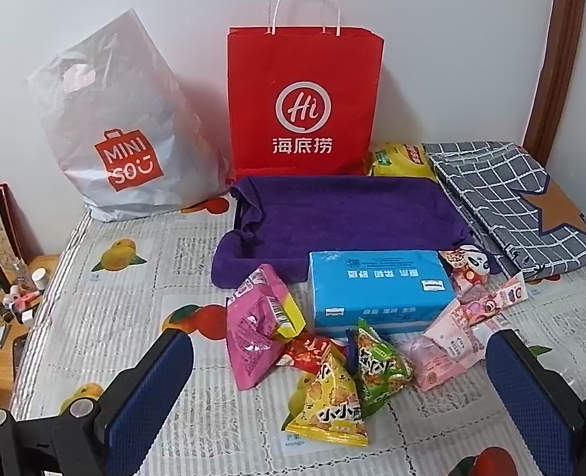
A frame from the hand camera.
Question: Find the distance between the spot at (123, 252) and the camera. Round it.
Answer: approximately 48 centimeters

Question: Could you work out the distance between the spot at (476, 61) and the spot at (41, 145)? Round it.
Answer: approximately 93 centimeters

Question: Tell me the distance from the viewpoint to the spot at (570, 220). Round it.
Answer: approximately 49 centimeters

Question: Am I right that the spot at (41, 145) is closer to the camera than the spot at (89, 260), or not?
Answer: no

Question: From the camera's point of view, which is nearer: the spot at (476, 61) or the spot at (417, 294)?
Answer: the spot at (417, 294)

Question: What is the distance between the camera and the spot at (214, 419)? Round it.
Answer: approximately 30 centimeters

